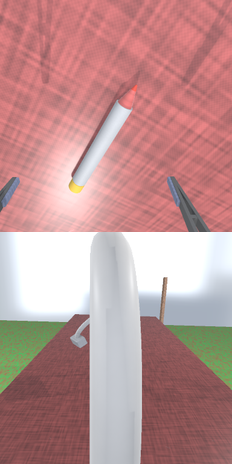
Query: I'd like the distance from the camera to the surface at (183, 171). In inches, please.
Result: 6.9 inches
Query: I'd like the distance from the camera to the surface at (19, 8). In inches, please.
Result: 4.4 inches
Query: I'd like the distance from the camera to the surface at (195, 51). In inches, please.
Result: 4.9 inches
